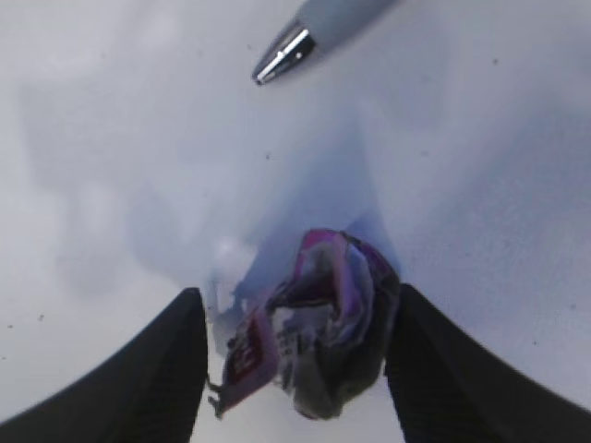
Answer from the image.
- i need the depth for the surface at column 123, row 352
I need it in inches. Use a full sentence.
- Relative to the camera, the surface at column 123, row 352 sits at a depth of 3 inches.
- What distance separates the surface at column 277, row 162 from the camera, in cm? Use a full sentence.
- Seen from the camera, the surface at column 277, row 162 lies at a depth of 11 centimeters.
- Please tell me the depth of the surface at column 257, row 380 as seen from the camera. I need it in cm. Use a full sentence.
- The surface at column 257, row 380 lies at roughly 10 centimeters from the camera.
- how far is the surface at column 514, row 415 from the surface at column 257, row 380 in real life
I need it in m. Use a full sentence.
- Taking depth into account, the surface at column 257, row 380 and the surface at column 514, row 415 are 0.05 meters apart.
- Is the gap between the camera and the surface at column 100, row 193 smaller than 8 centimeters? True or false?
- false
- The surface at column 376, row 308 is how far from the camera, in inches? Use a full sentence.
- Looking through the camera, the surface at column 376, row 308 is about 4 inches away.
